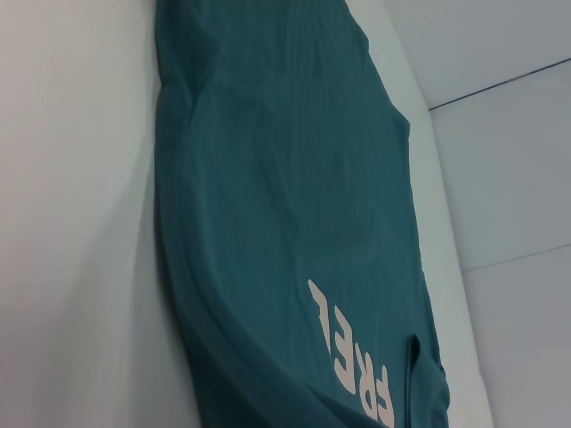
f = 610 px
Prompt: Give me the range from the camera to point (381, 239).
a: 591 mm
b: 119 mm
c: 203 mm
d: 347 mm
Response: a

Prompt: How far from the camera would you say point (495, 240) is?
a: 3338 mm
b: 1591 mm
c: 2304 mm
d: 1099 mm
Response: d

Prompt: Measure the straight-line distance from point (535, 43) to point (367, 136).
a: 349 mm
b: 686 mm
c: 1350 mm
Response: b

